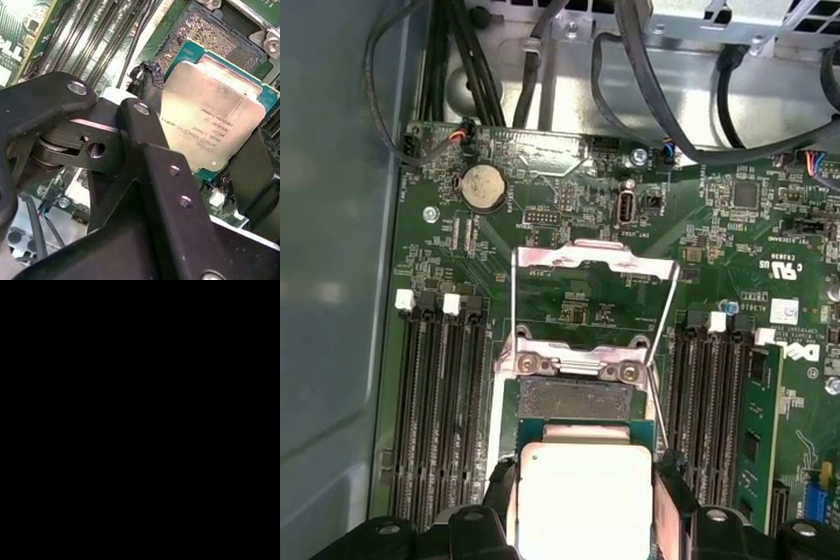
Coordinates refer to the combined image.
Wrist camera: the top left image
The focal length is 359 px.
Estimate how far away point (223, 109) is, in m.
0.147
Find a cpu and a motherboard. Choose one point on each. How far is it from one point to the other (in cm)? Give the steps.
Cpu: pixel (220, 121), depth: about 15.0 cm
Motherboard: pixel (6, 26), depth: about 19.3 cm
Difference across the image: about 12.3 cm
Depth difference = 19.3 - 15.0 = 4.3 cm
Straight-line distance = sqrt(difference across the image^2 + depth difference^2) = sqrt(12.3^2 + 4.3^2) = 13.0 cm
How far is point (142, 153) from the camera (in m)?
0.091
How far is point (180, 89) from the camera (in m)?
0.143
